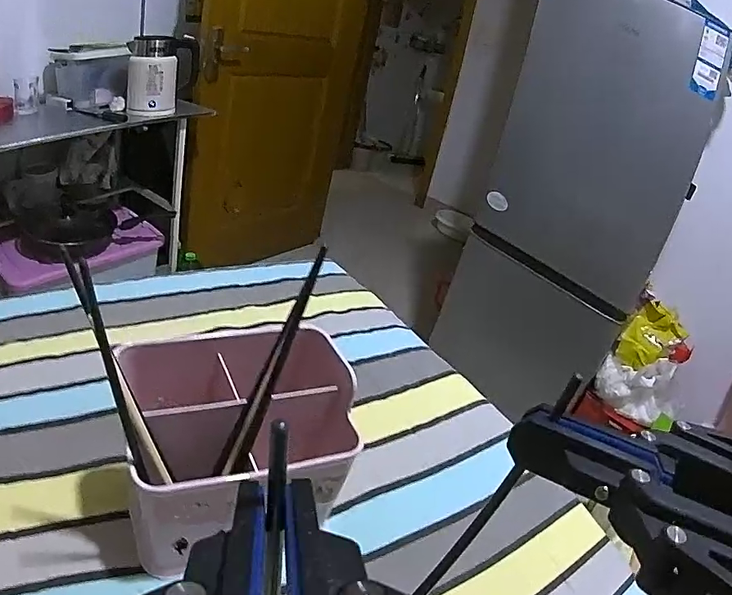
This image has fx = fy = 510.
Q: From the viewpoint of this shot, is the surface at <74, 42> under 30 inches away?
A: No.
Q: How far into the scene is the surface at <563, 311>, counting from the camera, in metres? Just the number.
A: 1.221
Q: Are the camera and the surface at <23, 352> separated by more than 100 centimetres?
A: No.
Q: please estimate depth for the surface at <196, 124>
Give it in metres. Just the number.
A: 1.512
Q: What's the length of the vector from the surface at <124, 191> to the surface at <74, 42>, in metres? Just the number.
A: 0.568
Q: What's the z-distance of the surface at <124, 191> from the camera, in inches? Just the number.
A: 61.5
